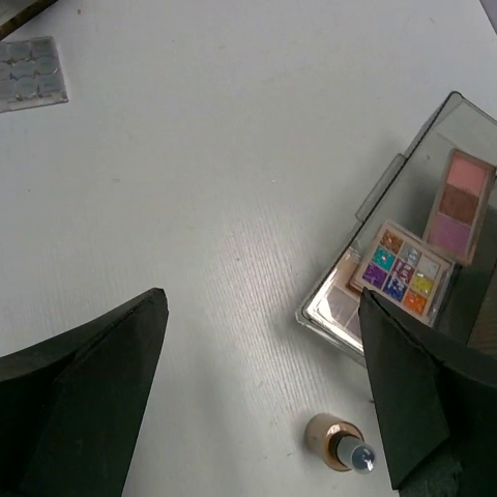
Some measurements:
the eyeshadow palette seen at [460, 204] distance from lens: 36.8 centimetres
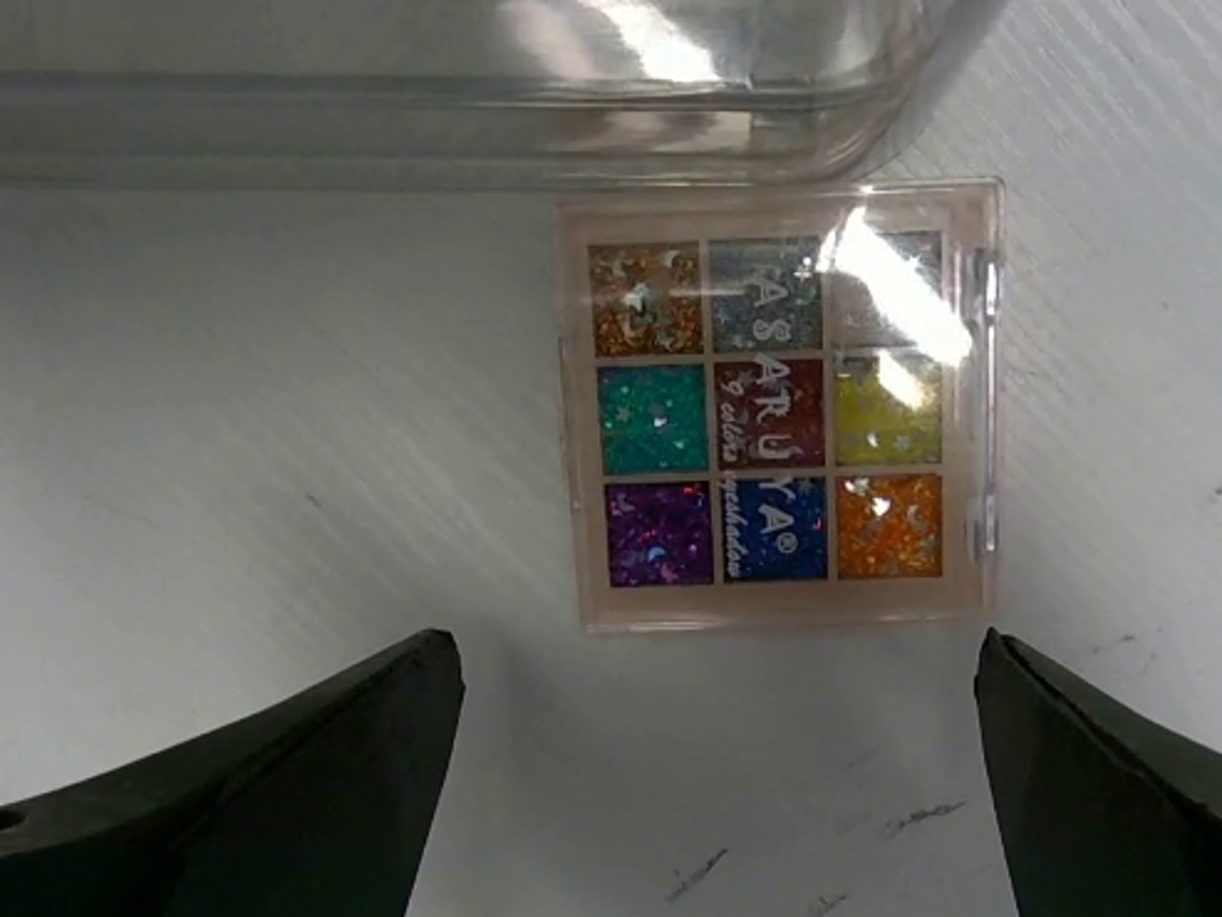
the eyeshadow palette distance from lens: 15.7 centimetres
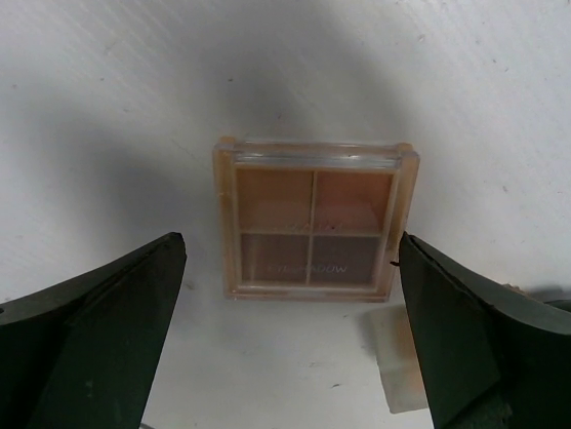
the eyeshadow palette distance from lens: 14.9 centimetres
